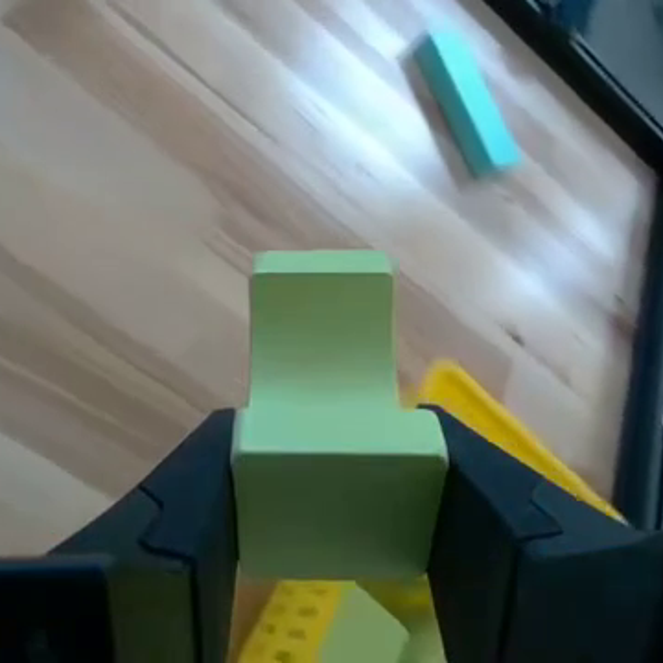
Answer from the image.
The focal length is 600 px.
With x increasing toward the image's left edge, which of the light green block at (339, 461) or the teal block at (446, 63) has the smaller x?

the teal block

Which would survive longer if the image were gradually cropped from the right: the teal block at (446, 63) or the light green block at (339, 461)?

the light green block

